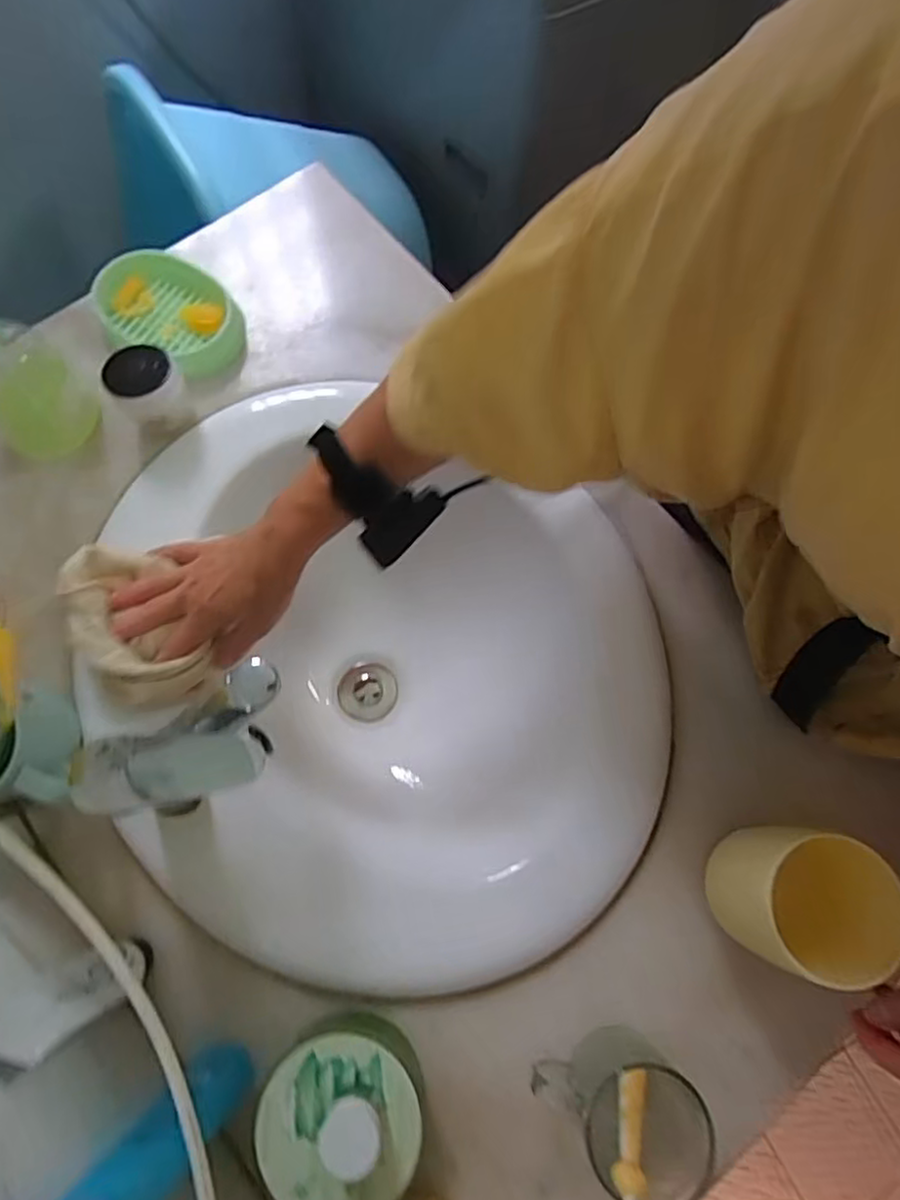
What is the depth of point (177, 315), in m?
0.598
